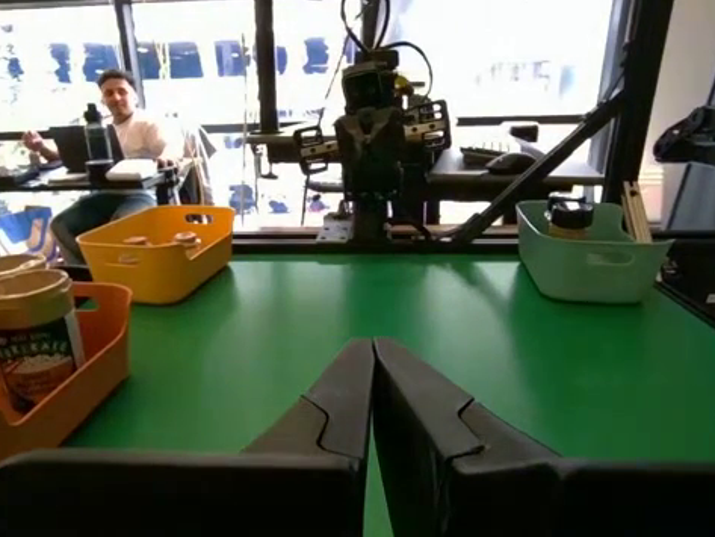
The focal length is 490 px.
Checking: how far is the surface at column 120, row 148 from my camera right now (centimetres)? 209.2 centimetres
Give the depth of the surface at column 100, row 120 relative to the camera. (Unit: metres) 2.031 metres
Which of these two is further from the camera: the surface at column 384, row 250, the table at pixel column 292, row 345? the surface at column 384, row 250
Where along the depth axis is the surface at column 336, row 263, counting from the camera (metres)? 0.709 metres
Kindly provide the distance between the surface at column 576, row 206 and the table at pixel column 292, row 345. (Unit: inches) 15.9 inches
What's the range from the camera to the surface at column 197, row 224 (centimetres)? 74.2 centimetres
